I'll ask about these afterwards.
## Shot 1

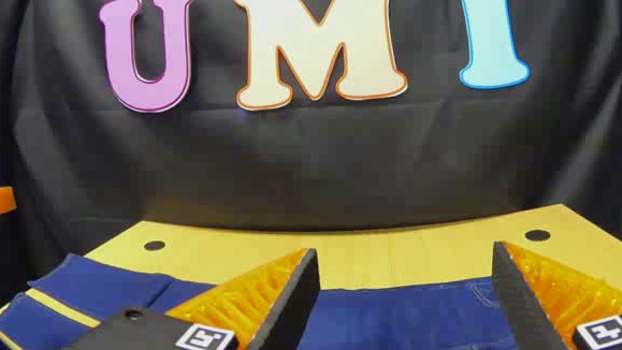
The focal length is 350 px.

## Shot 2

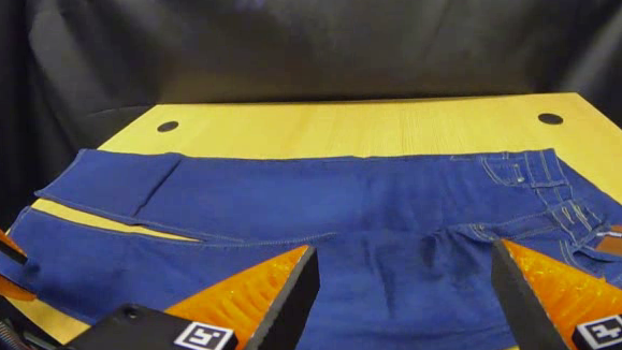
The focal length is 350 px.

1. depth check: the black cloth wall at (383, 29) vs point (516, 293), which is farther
Of the black cloth wall at (383, 29) and point (516, 293), the more remote from the camera is the black cloth wall at (383, 29).
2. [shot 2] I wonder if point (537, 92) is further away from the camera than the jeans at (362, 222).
yes
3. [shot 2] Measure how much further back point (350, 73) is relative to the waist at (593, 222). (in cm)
From the viewpoint, point (350, 73) is farther than the waist at (593, 222) by approximately 46.9 centimeters.
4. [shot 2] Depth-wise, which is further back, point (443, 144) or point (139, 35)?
Measured from the camera, the farther of point (443, 144) and point (139, 35) is point (139, 35).
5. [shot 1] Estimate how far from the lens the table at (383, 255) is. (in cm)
From the look of it, the table at (383, 255) is 72.8 centimeters from the camera.
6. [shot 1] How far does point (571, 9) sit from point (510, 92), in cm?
Point (571, 9) lies at a distance from point (510, 92) of about 37.1 centimeters.
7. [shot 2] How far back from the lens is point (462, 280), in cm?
Relative to the camera, point (462, 280) sits at a depth of 33.2 centimeters.
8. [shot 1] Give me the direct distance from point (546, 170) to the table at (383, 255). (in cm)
The estimated distance from the table at (383, 255) to point (546, 170) is 55.6 centimeters.
